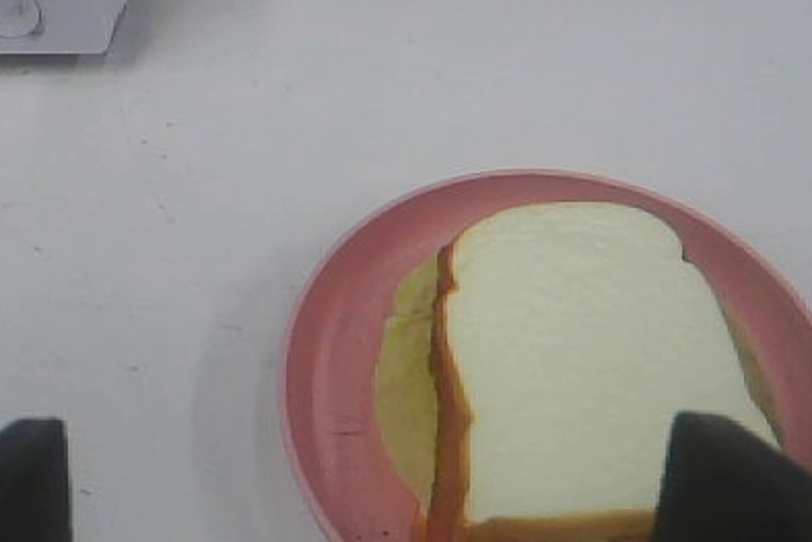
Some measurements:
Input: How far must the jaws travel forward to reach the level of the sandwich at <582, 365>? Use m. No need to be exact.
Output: 0.21 metres
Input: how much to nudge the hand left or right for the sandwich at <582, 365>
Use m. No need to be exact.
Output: right: 0.08 metres
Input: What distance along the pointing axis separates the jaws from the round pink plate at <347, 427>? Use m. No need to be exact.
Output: 0.24 metres
